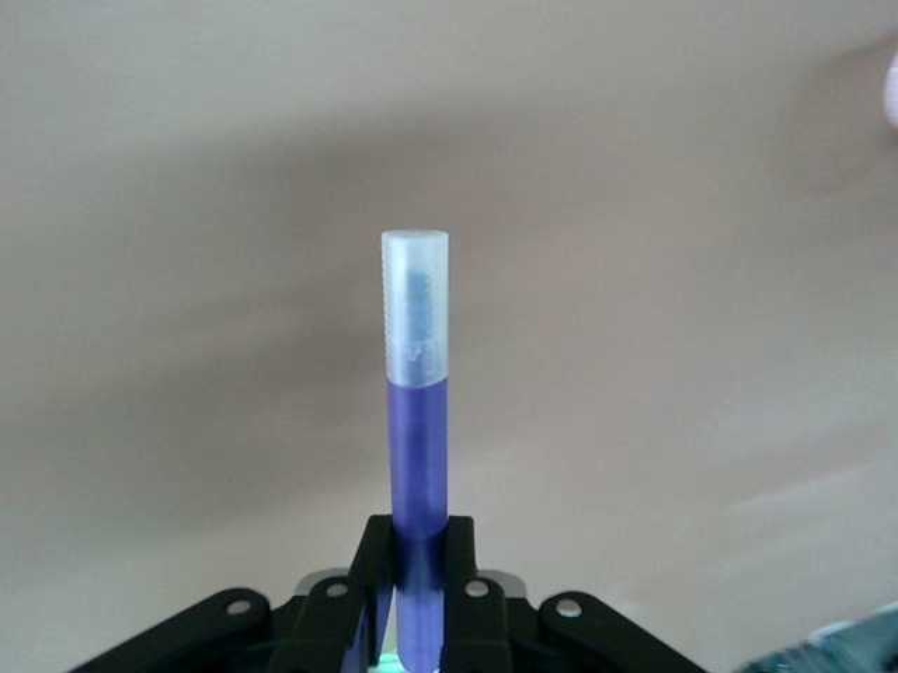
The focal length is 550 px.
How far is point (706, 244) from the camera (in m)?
0.39
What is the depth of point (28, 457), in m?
0.34
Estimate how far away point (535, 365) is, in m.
0.40
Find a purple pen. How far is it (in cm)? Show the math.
Pixel: (416, 255)
Endpoints: (390, 451), (445, 451)
Size in pixels = 445 - 390 = 55 px
Real size ≈ 1.4 cm
Depth = focal length × real size / size in pixels = 550 × 1.4 / 55 = 14.0 cm
